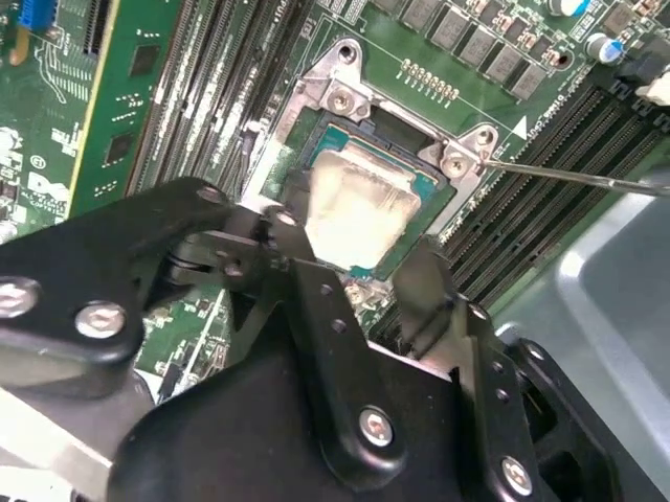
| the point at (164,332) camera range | 205 mm |
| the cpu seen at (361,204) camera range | 153 mm |
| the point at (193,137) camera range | 145 mm |
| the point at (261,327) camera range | 95 mm |
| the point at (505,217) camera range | 163 mm |
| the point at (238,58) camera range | 131 mm |
